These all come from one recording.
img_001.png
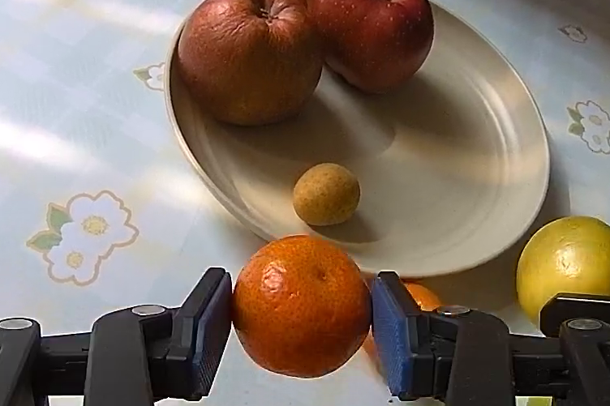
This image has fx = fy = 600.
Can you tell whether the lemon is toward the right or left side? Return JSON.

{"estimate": "right"}

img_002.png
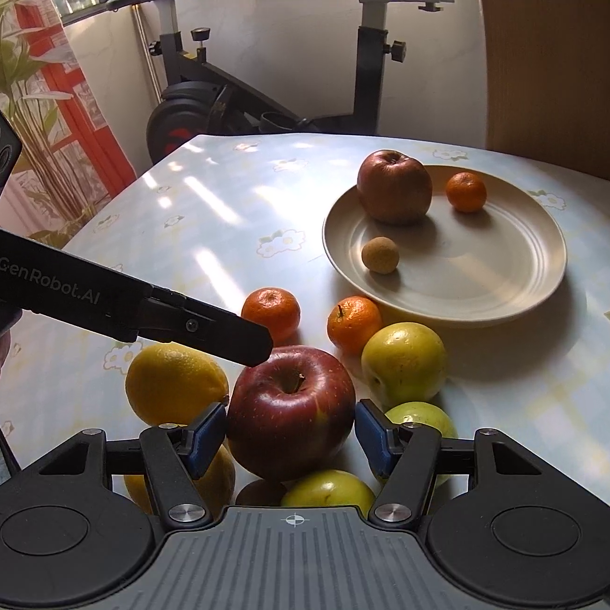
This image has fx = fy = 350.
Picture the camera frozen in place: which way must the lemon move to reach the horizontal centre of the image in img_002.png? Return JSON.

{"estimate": "right"}

